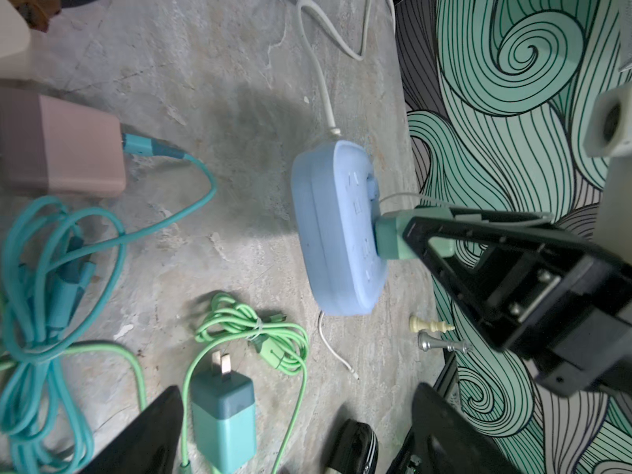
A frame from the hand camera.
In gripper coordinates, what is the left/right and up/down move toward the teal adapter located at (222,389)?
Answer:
4.7 centimetres left; 6.3 centimetres down
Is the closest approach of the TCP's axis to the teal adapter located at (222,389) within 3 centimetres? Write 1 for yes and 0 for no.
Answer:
0
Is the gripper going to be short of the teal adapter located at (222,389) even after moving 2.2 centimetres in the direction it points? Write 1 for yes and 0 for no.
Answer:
1
